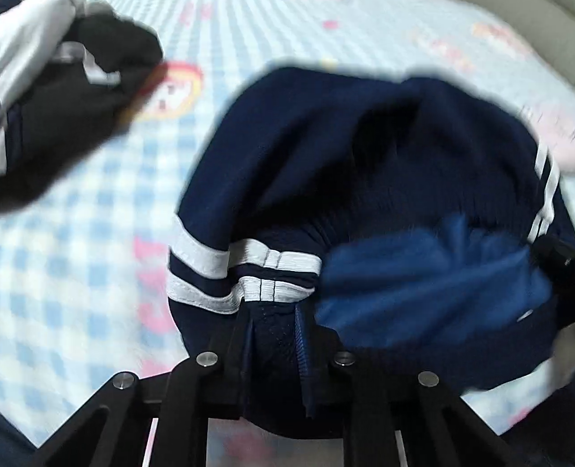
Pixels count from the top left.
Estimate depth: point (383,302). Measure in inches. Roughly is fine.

5

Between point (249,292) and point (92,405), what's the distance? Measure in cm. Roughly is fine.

8

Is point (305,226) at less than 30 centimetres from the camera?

Yep.

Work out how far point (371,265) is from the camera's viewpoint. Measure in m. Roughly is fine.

0.13

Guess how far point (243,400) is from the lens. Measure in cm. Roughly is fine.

6

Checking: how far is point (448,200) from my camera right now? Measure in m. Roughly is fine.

0.16

